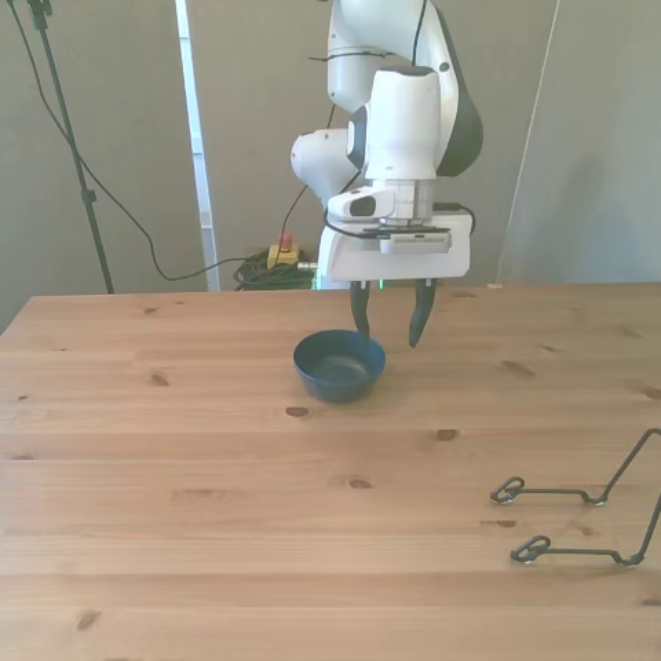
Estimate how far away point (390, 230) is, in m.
0.669
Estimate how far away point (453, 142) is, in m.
0.705
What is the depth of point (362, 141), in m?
0.686
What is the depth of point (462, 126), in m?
0.701
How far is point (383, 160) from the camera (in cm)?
64.4
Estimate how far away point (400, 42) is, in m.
0.782
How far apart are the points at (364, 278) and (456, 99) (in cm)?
27.4
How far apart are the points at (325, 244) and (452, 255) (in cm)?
16.9
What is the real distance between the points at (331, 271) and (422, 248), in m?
0.121
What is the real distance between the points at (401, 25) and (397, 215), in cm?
31.2
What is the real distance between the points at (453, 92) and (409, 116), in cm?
16.4
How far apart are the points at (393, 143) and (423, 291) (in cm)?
19.5
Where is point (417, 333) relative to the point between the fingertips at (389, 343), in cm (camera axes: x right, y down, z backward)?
3.7, -1.3, 1.0
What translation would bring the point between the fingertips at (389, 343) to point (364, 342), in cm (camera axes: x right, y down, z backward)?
-3.7, -0.2, 1.8
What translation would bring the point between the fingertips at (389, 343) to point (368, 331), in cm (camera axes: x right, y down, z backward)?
-3.2, -1.7, 2.2
